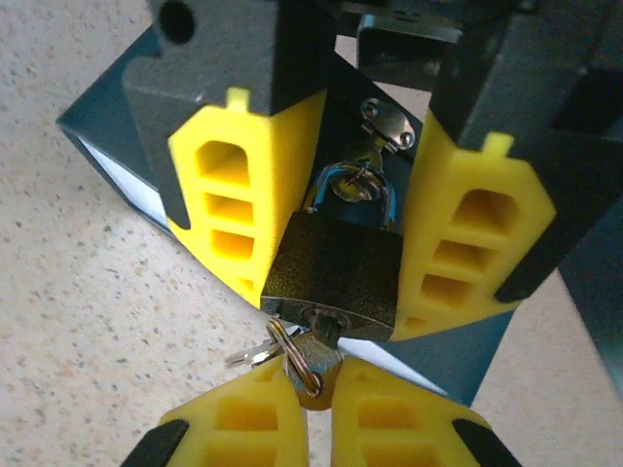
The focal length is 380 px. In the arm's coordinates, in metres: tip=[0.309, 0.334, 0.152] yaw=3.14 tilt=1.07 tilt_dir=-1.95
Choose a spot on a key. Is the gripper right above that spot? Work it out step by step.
Key: pixel (317, 363)
Spot straight below the gripper: (168, 411)
Gap right in the picture ≈ -0.006 m, ignoring height (the point only appears right of the landing spot because of the viewpoint)
Gap up in the picture ≈ 0.002 m
Picture right, in the arm's axes = (cos(yaw), sin(yaw)) = (cos(3.14), sin(3.14)) = (-1.000, 0.002)
Picture up, in the arm's axes = (-sin(yaw), cos(yaw)) = (-0.002, -1.000)
Move = gap right * picture right + gap up * picture up = -0.006 * (-1.000, 0.002) + 0.002 * (-0.002, -1.000) = (0.006, -0.002) m
Goal = tip + move = (0.309, 0.334) + (0.006, -0.002) = (0.315, 0.332) m
Distance to move = sqrt(0.006^2 + (-0.002)^2) = 0.006 m
Lined up (within 0.02 m)? 0.006 < 0.02, so yes
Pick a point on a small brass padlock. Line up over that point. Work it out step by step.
Small brass padlock: pixel (333, 278)
Spot straight below the gripper: (168, 411)
Gap right in the picture ≈ -0.007 m, ignoring height (the point only appears right of the landing spot because of the viewpoint)
Gap up in the picture ≈ 0.019 m
Picture right, in the arm's axes = (cos(yaw), sin(yaw)) = (cos(3.14), sin(3.14)) = (-1.000, 0.002)
Picture up, in the arm's axes = (-sin(yaw), cos(yaw)) = (-0.002, -1.000)
Move = gap right * picture right + gap up * picture up = -0.007 * (-1.000, 0.002) + 0.019 * (-0.002, -1.000) = (0.007, -0.019) m
Goal = tip + move = (0.309, 0.334) + (0.007, -0.019) = (0.316, 0.315) m
Distance to move = sqrt(0.007^2 + (-0.019)^2) = 0.02025 m
Lined up before the move (within 0.02 m)? 0.02025 >= 0.02, so no
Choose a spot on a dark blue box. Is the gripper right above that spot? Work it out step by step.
Dark blue box: pixel (107, 125)
Spot straight below the gripper: (168, 411)
Gap right in the picture ≈ -0.060 m
Gap up in the picture ≈ 0.070 m
Picture right, in the arm's axes = (cos(yaw), sin(yaw)) = (cos(3.14), sin(3.14)) = (-1.000, 0.002)
Picture up, in the arm's axes = (-sin(yaw), cos(yaw)) = (-0.002, -1.000)
Move = gap right * picture right + gap up * picture up = -0.060 * (-1.000, 0.002) + 0.070 * (-0.002, -1.000) = (0.060, -0.070) m
Goal = tip + move = (0.309, 0.334) + (0.060, -0.070) = (0.369, 0.264) m
Distance to move = sqrt(0.060^2 + (-0.070)^2) = 0.092 m
Lined up (within 0.02 m)? 0.092 >= 0.02, so no
